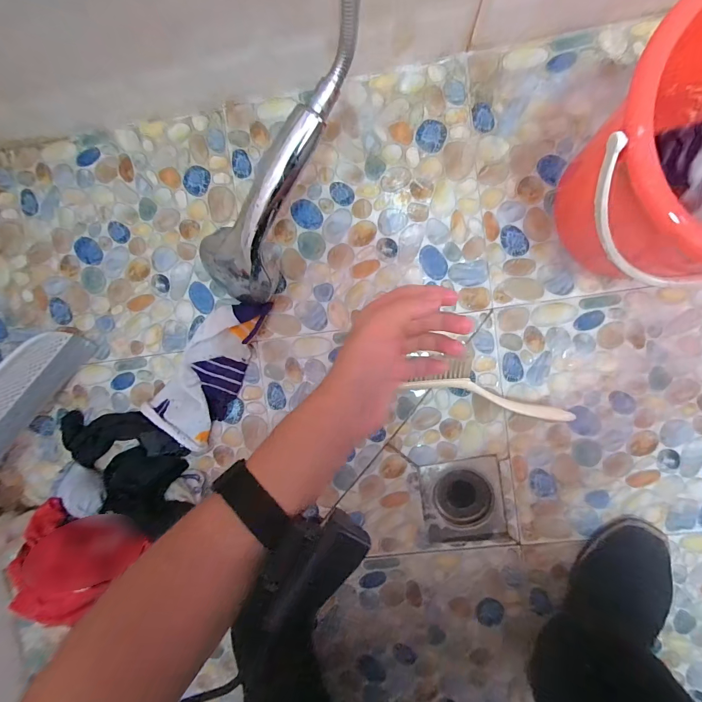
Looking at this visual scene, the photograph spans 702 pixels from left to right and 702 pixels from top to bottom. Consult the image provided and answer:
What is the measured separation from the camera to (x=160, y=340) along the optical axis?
1.599 feet

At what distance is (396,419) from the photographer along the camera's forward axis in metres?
0.466

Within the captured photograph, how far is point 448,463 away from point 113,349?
470mm

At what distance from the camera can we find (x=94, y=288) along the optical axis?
19.12 inches

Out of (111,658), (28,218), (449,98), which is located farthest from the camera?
(28,218)

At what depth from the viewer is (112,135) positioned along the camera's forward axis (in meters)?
0.464

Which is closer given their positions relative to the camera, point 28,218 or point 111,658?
point 111,658

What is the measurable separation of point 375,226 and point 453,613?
1.658 feet

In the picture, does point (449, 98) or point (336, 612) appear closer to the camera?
point (449, 98)

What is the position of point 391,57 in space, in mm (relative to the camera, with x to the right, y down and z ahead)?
(47, -340, 426)

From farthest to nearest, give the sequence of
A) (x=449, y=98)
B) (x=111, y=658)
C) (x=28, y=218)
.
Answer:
1. (x=28, y=218)
2. (x=449, y=98)
3. (x=111, y=658)

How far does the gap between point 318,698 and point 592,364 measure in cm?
54.6

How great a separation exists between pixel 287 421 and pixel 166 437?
29.5cm

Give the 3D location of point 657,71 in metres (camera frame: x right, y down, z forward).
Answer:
(0.201, -0.183, 0.242)

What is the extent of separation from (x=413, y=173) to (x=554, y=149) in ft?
0.540

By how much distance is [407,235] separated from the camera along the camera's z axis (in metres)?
0.450

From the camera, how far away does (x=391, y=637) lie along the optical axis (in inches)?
19.00

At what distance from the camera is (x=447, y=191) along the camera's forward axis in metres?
0.442

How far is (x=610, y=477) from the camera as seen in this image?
442 millimetres

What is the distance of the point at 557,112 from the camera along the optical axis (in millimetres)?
428

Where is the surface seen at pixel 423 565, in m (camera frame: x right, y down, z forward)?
(0.094, 0.278, 0.477)

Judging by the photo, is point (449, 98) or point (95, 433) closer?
point (449, 98)

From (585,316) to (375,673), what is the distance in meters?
0.527
